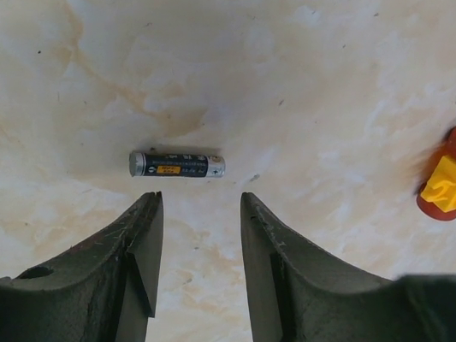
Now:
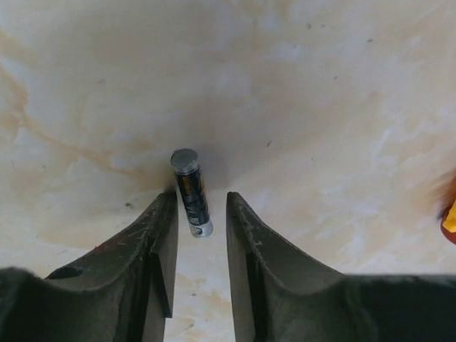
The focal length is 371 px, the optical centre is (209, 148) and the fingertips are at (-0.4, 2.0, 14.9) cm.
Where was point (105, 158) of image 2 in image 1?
[140, 100]
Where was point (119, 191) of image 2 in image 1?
[146, 135]
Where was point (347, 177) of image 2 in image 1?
[343, 143]
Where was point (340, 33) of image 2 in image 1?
[352, 5]
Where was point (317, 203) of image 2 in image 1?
[315, 167]
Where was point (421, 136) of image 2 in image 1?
[408, 111]
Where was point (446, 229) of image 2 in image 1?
[423, 199]
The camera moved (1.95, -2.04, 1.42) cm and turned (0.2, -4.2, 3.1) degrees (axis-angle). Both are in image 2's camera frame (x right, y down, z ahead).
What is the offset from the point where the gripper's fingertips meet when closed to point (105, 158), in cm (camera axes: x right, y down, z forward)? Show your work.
In image 1: (140, 100)
Lens distortion: small
With the camera's turn undone = (140, 100) rotated by (-0.2, 4.2, -3.1) degrees = (165, 105)
Shift in x = 165 − 105 = 60 px
Pixels from centre = 165 − 209 = -44 px
Depth = (focal length × move right − pixels from centre × move ahead) / shift = (371 × 1.95 − (-44) × 1.42) / 60 = (723.45 − (-62.48)) / 60 = 785.93 / 60 = 13.1 cm
Right of the camera = (x − centre x) × depth / focal length = (105 − 209) × 13.1 / 371 = -3.7 cm
Down from the camera = (y − centre y) × depth / focal length = (158 − 148) × 13.1 / 371 = 0.4 cm
Offset = (right, down, depth) − fingertips = (-3.7, 0.4, 13.1) − (-0.4, 2.0, 14.9) = (-3.3, -1.6, -1.8) cm
Is that point where the fingertips would close? no
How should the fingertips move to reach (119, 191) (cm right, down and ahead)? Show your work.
In image 1: (146, 135)
Lens distortion: small
With the camera's turn undone = (146, 135) rotated by (-0.2, 4.2, -3.1) degrees = (173, 139)
Shift in x = 173 − 119 = 54 px
Pixels from centre = 173 − 209 = -36 px
Depth = (focal length × move right − pixels from centre × move ahead) / shift = (371 × 1.95 − (-36) × 1.42) / 54 = (723.45 − (-51.12)) / 54 = 774.57 / 54 = 14.3 cm
Right of the camera = (x − centre x) × depth / focal length = (119 − 209) × 14.3 / 371 = -3.5 cm
Down from the camera = (y − centre y) × depth / focal length = (191 − 148) × 14.3 / 371 = 1.7 cm
Offset = (right, down, depth) − fingertips = (-3.5, 1.7, 14.3) − (-0.4, 2.0, 14.9) = (-3.1, -0.3, -0.6) cm
Is that point where the fingertips would close? maybe
